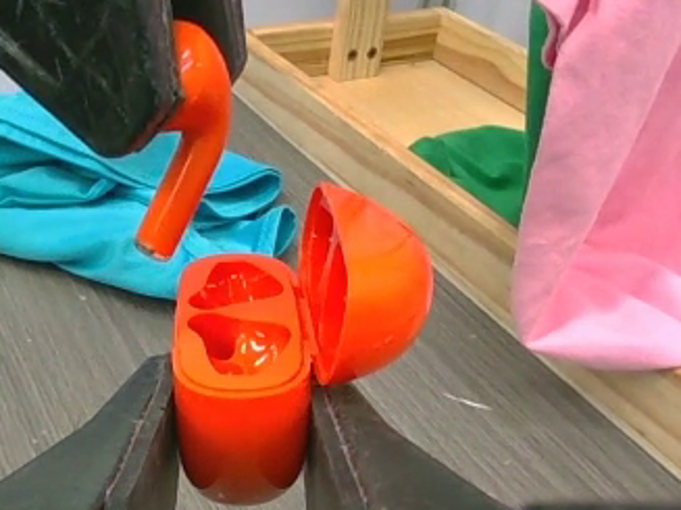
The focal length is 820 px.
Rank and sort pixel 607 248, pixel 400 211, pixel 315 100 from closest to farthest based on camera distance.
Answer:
pixel 607 248 < pixel 400 211 < pixel 315 100

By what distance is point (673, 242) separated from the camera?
0.466m

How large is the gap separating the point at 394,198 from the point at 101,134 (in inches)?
17.91

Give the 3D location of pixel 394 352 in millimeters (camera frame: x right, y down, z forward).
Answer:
(8, 14, 119)

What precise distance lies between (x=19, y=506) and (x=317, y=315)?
0.056 m

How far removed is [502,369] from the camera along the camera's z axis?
0.462 metres

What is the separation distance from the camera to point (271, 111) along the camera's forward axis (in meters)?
0.661

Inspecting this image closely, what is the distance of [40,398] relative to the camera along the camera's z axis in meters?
0.389

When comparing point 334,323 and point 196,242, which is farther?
point 196,242

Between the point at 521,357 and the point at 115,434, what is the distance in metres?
0.395

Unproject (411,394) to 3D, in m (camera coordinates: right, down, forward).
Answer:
(0.036, 0.073, 0.434)

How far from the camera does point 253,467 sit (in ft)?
0.379

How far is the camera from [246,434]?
0.371 feet

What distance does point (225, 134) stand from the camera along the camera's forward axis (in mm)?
113

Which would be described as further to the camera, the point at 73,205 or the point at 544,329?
the point at 73,205

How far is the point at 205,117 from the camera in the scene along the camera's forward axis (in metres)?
0.109

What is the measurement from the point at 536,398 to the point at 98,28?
38.8 cm

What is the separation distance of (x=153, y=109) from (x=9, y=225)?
405 millimetres

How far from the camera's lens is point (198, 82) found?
10.6cm

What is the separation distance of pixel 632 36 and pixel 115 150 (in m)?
0.250

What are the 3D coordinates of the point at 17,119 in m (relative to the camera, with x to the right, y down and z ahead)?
(-0.197, -0.083, 0.484)

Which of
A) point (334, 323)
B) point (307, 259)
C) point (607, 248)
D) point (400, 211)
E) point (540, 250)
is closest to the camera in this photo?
point (334, 323)

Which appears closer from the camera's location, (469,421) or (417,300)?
(417,300)
